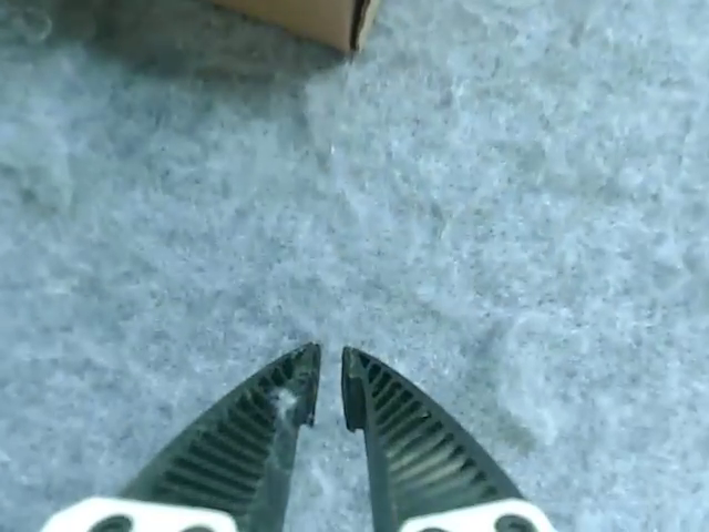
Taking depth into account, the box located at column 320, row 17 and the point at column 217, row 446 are 110 mm apart.
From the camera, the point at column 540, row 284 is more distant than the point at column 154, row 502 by 71 mm.
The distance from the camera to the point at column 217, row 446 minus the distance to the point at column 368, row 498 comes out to -39 mm.
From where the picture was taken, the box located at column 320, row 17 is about 135 mm away.
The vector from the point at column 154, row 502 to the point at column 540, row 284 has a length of 111 mm.
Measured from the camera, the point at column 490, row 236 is 143 mm away.
